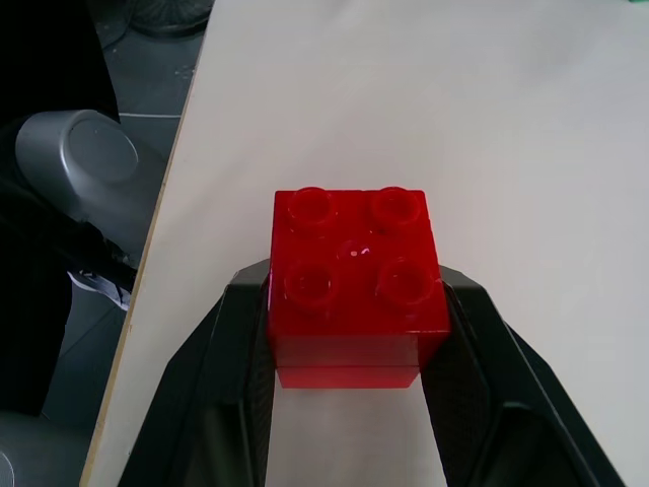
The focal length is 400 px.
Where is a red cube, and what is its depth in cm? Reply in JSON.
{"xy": [359, 315], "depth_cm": 7.0}
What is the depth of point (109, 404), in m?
0.107
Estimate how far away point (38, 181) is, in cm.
28.9
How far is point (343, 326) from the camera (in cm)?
6.9
